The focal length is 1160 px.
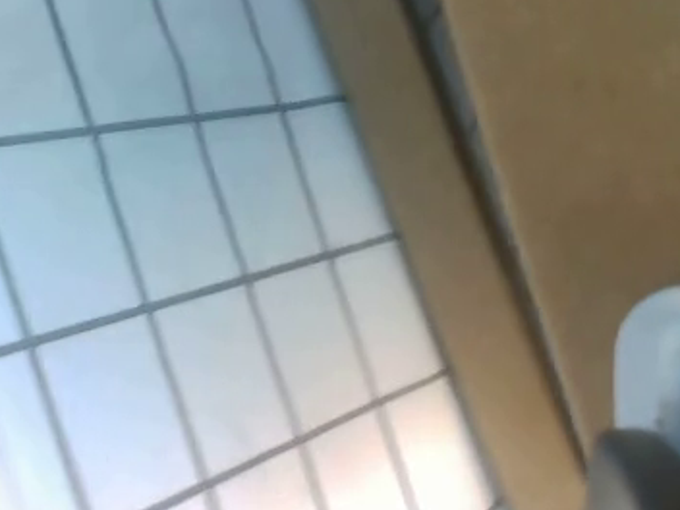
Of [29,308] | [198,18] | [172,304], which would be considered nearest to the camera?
[29,308]

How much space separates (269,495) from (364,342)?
0.232 feet

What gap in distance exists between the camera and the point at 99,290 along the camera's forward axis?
30.1 centimetres

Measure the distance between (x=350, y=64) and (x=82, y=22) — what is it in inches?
3.60

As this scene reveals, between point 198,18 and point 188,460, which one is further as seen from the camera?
point 198,18

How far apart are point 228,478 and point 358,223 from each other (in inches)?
4.32

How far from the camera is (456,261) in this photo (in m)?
0.376

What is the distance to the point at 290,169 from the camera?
375 millimetres

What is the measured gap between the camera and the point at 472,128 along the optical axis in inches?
14.29

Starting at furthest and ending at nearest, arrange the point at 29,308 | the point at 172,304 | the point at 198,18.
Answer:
the point at 198,18, the point at 172,304, the point at 29,308

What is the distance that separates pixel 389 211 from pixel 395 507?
3.98 inches

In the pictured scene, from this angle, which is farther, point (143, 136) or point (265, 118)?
point (265, 118)

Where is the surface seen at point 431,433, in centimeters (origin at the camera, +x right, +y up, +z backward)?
(3.0, -6.0, -39.1)

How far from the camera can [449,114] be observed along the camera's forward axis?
14.40 inches

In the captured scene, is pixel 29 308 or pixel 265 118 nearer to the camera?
pixel 29 308

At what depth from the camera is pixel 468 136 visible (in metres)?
0.365

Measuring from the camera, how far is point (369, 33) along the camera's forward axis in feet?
1.217

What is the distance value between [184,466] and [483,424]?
12.1 cm

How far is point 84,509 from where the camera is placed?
27.8 centimetres

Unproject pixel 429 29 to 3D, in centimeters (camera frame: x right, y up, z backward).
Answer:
(2.7, 6.9, -36.2)

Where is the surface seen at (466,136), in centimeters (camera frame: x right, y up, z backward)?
(3.9, 3.7, -36.5)

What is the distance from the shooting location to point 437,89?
0.365 meters

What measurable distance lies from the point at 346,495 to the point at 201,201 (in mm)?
98
